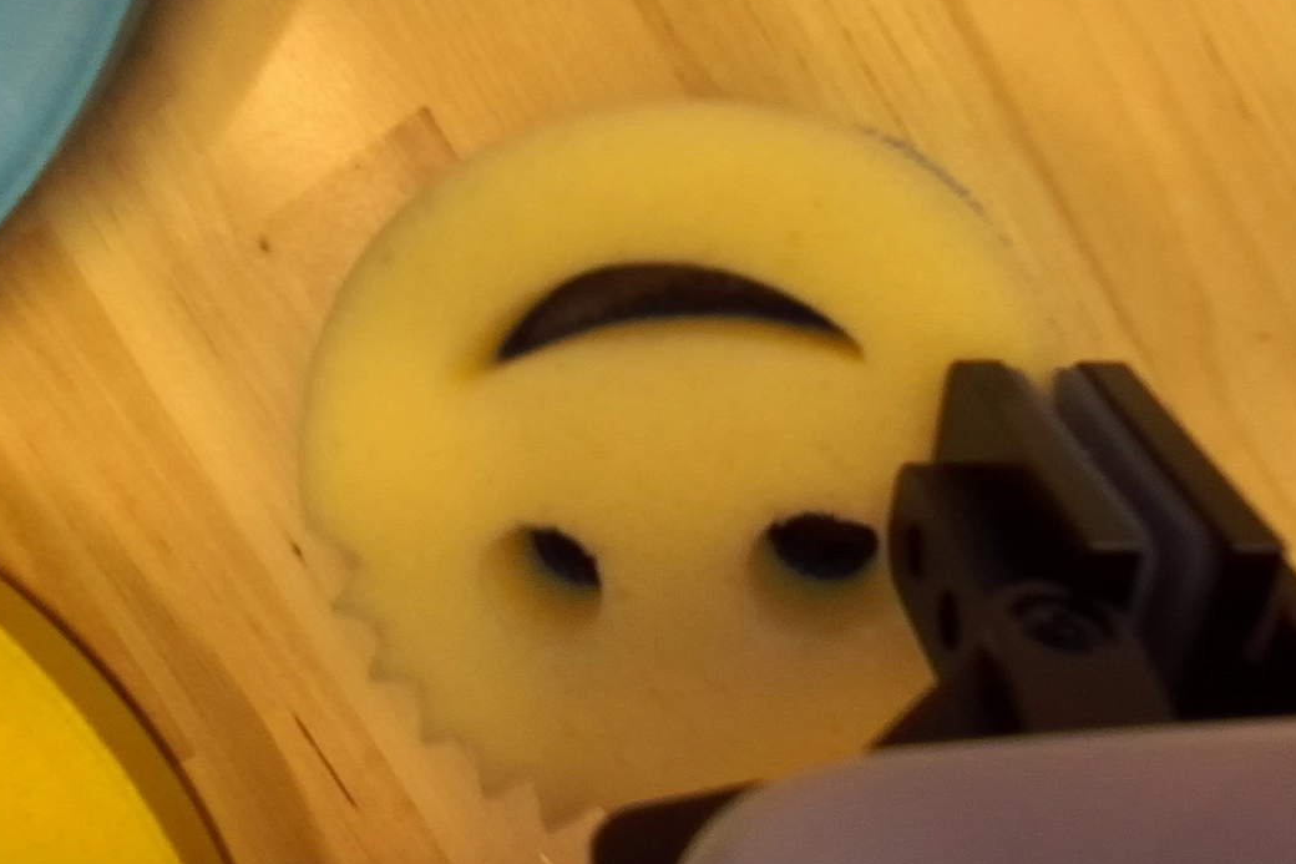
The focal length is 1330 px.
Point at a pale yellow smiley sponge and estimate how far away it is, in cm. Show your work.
Position in the image: (658, 316)
Endpoints: (515, 778), (777, 112)
Size in the image = √((777 - 515)² + (778 - 112)²) = 716 px
Real size ≈ 9.4 cm
Distance = focal length · real size / size in the image = 1330 · 9.4 / 716 = 17.5 cm
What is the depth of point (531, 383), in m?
0.17
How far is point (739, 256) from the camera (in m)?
0.15
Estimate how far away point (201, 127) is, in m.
0.22
